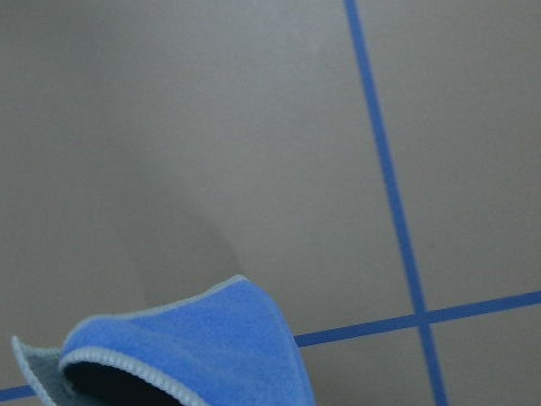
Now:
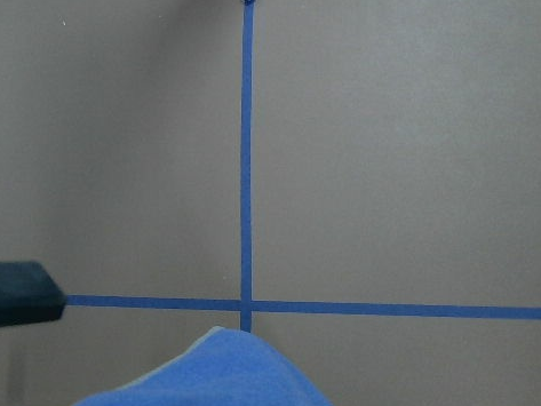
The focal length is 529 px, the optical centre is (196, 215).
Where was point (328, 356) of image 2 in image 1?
out of view
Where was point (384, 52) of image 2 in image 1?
[61, 89]
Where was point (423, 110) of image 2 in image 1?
[111, 150]
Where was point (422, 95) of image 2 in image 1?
[107, 133]
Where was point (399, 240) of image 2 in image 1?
[107, 299]
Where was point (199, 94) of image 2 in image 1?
out of view
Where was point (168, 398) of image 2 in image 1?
moved
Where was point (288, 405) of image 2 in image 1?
moved
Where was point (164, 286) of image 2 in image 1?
out of view
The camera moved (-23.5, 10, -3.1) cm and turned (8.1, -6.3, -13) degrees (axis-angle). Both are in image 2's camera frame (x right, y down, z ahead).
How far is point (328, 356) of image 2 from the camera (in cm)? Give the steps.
Match in image 1: out of view, so can't triangulate
Estimated depth ≈ 47.0 cm
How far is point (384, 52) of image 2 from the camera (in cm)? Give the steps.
Match in image 1: (61, 89)
Lens distortion: small
Without the rotation = (61, 89) rotated by (-8.1, 6.3, 13) degrees = (146, 148)
Parallax in x = 146 - 384 = -238 px
Pixels from centre = 146 - 196 = -50 px
Depth = (focal length · move right - pixels from centre · move ahead) / parallax = (529 · (-23.5) - (-50) · (-3.1)) / (-238) = (-12431.5 - 155) / (-238) = -12586.5 / (-238) = 52.9 cm
